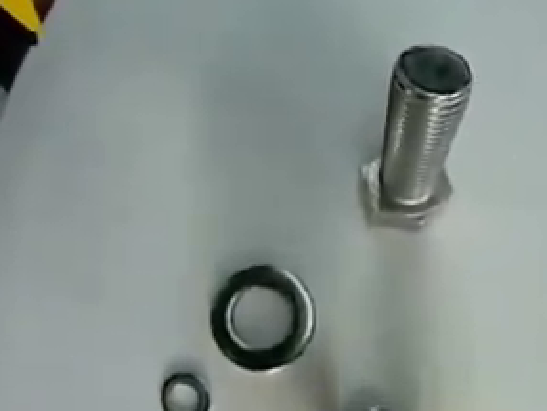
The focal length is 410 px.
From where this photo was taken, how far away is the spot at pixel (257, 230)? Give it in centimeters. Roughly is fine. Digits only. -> 15
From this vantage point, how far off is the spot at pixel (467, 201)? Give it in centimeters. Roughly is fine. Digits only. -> 13
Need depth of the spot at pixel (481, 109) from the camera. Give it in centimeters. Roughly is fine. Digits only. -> 15
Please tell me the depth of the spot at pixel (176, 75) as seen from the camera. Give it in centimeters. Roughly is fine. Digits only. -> 19
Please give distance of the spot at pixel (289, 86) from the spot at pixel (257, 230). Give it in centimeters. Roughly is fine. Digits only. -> 7
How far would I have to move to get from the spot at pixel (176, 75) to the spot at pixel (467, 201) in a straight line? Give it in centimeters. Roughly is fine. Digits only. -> 14
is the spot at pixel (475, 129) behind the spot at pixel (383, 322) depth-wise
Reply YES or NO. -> YES.
